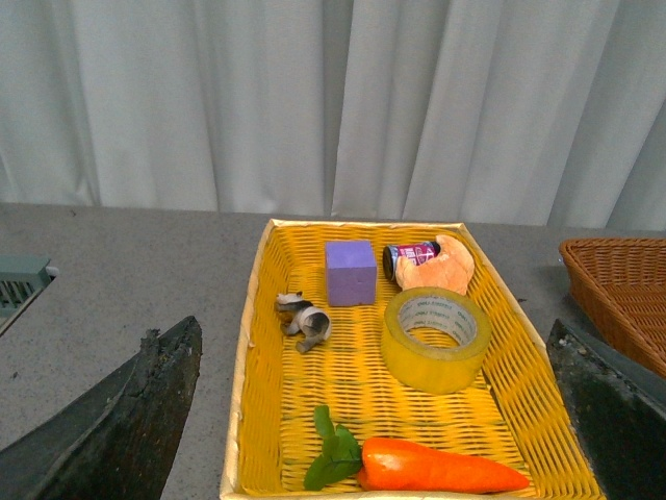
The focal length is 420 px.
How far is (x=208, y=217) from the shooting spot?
2.355 feet

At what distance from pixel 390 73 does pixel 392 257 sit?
0.270 metres

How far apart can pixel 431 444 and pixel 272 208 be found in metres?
0.480

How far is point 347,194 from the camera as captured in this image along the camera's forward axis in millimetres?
701

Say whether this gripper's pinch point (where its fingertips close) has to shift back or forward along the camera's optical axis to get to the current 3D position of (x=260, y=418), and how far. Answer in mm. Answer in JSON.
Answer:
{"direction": "forward", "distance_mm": 238}

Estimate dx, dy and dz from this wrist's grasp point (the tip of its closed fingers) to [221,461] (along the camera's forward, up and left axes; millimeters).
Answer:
(254, -159, 106)

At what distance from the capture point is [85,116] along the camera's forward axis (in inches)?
25.57

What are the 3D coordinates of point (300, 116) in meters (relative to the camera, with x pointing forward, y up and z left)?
(0.632, 0.213, 0.049)

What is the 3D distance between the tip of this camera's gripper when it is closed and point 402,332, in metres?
0.327

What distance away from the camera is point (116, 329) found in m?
0.484

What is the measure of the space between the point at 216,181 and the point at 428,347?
47.4 centimetres

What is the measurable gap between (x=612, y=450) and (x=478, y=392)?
0.370 metres

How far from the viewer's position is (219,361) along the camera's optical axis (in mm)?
448

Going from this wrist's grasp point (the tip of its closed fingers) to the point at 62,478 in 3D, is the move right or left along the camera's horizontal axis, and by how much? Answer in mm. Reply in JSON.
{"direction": "left", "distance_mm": 48}

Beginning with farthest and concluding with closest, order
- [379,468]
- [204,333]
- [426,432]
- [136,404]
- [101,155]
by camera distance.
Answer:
1. [101,155]
2. [204,333]
3. [426,432]
4. [379,468]
5. [136,404]

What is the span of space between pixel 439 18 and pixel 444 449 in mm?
538

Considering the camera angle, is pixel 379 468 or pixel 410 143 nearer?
pixel 379 468

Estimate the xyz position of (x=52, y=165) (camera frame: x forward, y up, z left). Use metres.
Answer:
(0.681, 0.151, 0.464)

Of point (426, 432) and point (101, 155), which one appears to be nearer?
point (426, 432)

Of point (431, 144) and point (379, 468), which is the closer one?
point (379, 468)

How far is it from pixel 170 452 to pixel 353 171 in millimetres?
617

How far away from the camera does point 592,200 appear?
723 mm

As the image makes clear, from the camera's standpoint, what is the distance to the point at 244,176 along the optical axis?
0.703 metres

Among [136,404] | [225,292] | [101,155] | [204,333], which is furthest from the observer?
[101,155]

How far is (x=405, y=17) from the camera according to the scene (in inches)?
22.13

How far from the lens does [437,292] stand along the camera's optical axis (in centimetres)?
47.6

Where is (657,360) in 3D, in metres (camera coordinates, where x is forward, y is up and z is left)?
(0.387, -0.098, -0.305)
